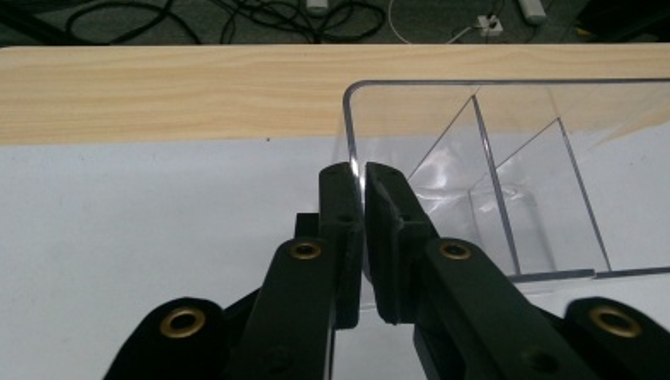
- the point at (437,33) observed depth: 119.6 centimeters
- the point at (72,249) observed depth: 18.3 centimeters
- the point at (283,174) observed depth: 21.2 centimeters
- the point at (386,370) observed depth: 17.1 centimeters
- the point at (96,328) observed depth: 16.9 centimeters
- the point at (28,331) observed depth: 16.6 centimeters
